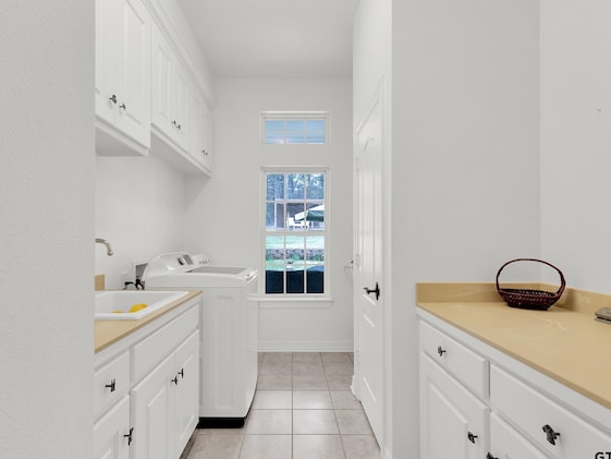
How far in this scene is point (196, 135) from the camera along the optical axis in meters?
3.28

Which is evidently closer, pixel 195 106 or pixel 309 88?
pixel 195 106

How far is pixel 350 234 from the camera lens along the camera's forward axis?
161 inches

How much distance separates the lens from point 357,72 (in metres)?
2.87

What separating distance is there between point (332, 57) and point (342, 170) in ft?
3.74

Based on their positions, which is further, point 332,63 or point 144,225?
point 332,63

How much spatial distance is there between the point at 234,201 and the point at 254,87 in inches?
49.8

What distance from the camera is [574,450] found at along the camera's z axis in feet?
2.75

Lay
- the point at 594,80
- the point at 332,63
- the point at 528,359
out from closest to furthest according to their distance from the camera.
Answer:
the point at 528,359 → the point at 594,80 → the point at 332,63

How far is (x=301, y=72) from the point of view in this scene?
391 cm

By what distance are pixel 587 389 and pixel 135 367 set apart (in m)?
1.39

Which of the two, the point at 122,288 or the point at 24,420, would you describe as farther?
the point at 122,288

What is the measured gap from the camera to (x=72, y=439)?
651 mm

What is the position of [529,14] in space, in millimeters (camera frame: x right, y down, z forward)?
(1127, -1078, 1885)

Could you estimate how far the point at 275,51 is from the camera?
3494mm

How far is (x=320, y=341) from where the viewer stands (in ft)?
13.3

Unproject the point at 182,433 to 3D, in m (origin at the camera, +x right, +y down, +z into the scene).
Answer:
(-0.65, 1.08, 1.96)

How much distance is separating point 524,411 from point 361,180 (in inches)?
75.4

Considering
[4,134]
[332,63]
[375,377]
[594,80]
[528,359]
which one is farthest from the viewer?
[332,63]

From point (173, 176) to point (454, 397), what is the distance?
10.0ft

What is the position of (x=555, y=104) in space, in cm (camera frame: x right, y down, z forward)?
(119, -60, 179)

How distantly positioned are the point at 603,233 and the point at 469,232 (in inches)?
20.5

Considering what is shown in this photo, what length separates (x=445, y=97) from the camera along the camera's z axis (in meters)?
1.86
